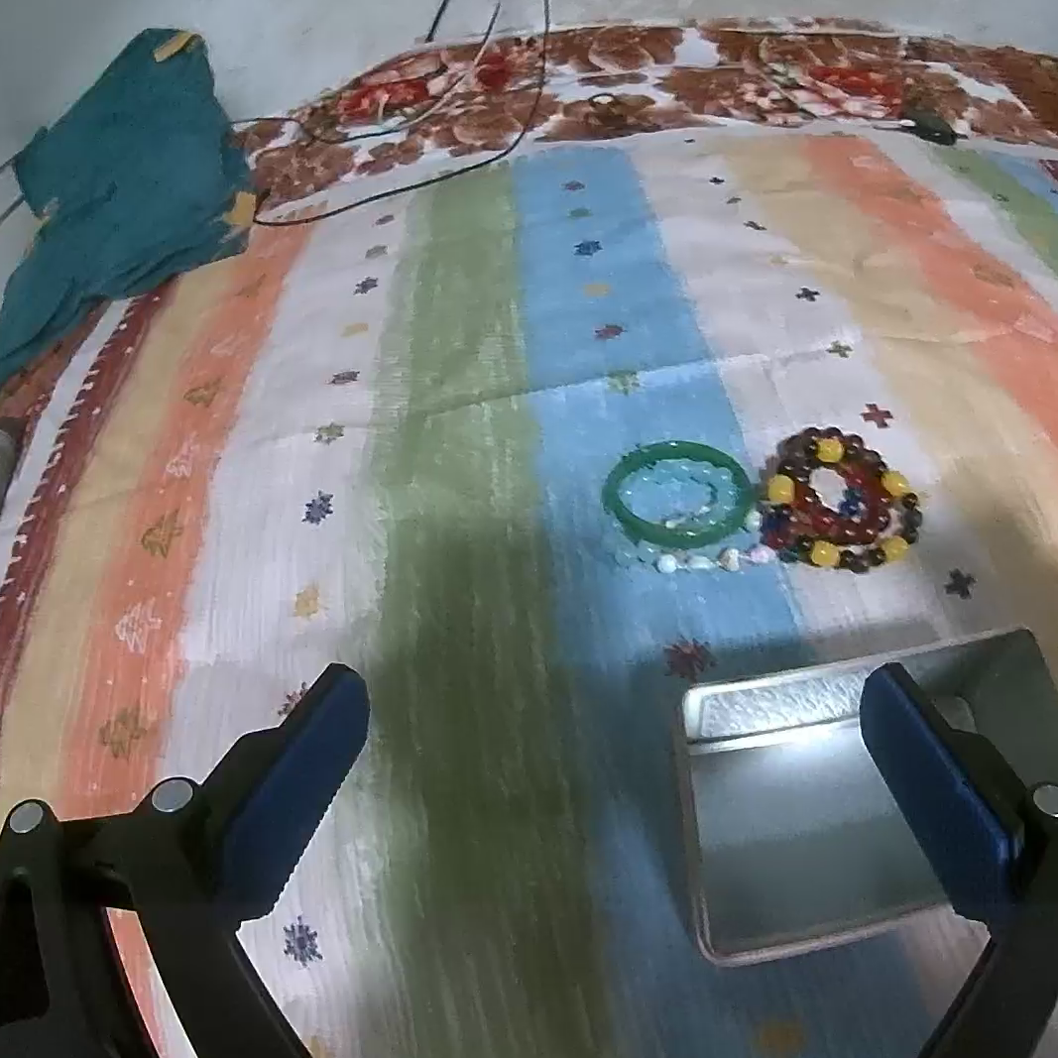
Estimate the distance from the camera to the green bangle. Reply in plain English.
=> 288 millimetres or so.
